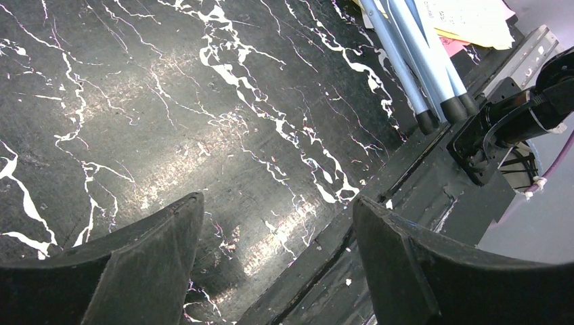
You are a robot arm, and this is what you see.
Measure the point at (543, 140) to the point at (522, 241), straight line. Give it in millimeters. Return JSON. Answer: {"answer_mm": 183}
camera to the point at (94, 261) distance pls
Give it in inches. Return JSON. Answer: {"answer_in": 2.6}
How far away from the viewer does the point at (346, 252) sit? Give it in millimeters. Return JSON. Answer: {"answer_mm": 293}
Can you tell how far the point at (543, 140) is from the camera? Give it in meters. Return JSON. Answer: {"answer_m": 0.453}
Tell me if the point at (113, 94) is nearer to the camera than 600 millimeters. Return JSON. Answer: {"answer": true}
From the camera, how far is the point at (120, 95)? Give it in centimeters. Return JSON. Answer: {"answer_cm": 25.3}
